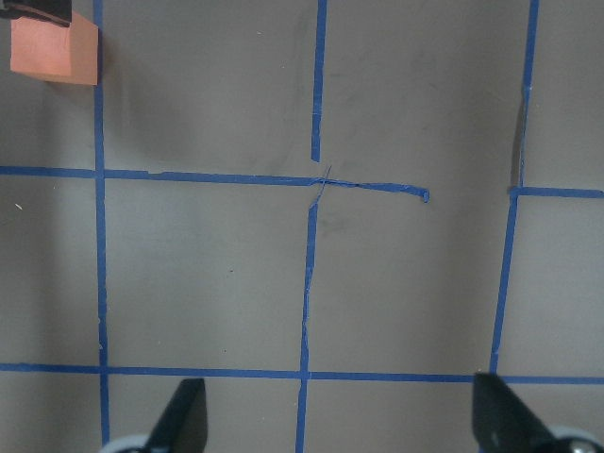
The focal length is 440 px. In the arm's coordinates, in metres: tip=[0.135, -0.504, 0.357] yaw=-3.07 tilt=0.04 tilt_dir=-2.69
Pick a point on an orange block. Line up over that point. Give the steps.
Orange block: pixel (51, 52)
Spot straight below the gripper: (304, 250)
Gap right in the image ≈ -0.243 m
Gap up in the image ≈ 0.211 m
Image right, in the arm's axes = (cos(yaw), sin(yaw)) = (cos(-3.07), sin(-3.07)) = (-0.997, -0.072)
Image up, in the arm's axes = (-sin(yaw), cos(yaw)) = (0.072, -0.997)
Move = gap right · image right + gap up · image up = -0.243 · (-0.997, -0.072) + 0.211 · (0.072, -0.997) = (0.257, -0.193) m
New position = tip + move = (0.135, -0.504) + (0.257, -0.193) = (0.392, -0.697) m
Length of the move = √(0.257² + (-0.193)²) = 0.321 m
Lined up before moving (within 0.02 m)? 0.321 ≥ 0.02, so no
